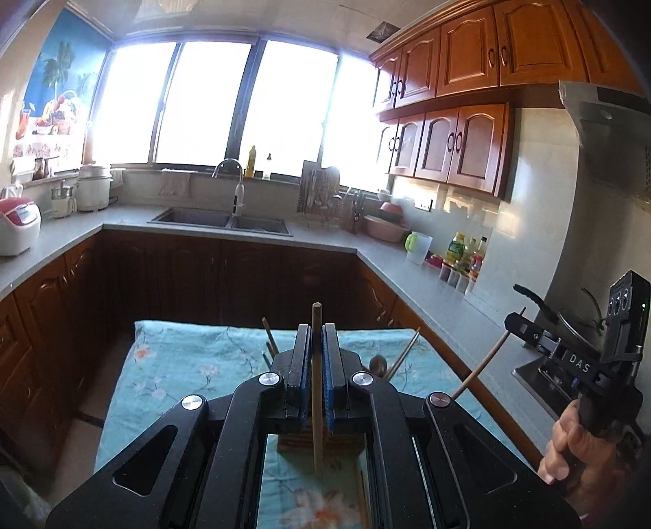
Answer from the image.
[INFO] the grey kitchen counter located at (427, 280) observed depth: 1.08 m
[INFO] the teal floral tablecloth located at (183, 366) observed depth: 0.44 m
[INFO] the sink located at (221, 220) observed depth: 1.45 m
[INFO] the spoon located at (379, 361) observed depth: 0.34 m
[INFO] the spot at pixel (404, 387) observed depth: 0.50 m
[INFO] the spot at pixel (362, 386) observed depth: 0.08 m
